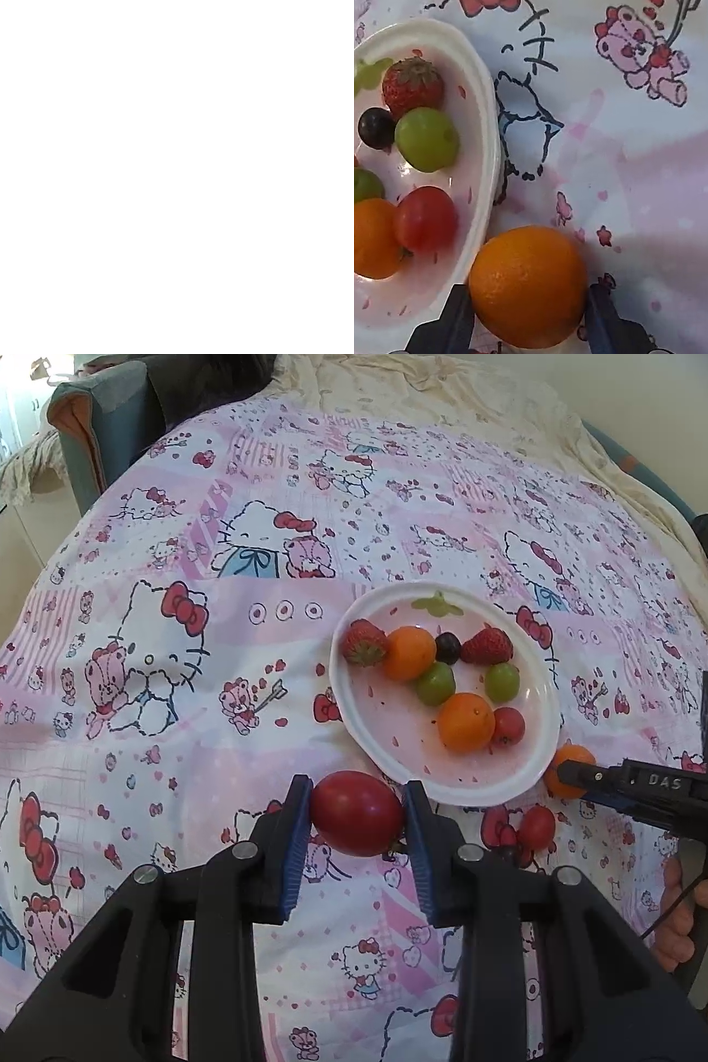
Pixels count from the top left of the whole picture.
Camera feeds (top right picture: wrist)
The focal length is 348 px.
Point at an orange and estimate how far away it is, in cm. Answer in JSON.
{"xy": [527, 286], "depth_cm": 10.7}
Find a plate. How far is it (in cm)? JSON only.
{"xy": [481, 102], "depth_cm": 14.7}
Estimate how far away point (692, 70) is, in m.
0.111
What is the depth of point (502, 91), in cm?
15.8
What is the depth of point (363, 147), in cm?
22.1
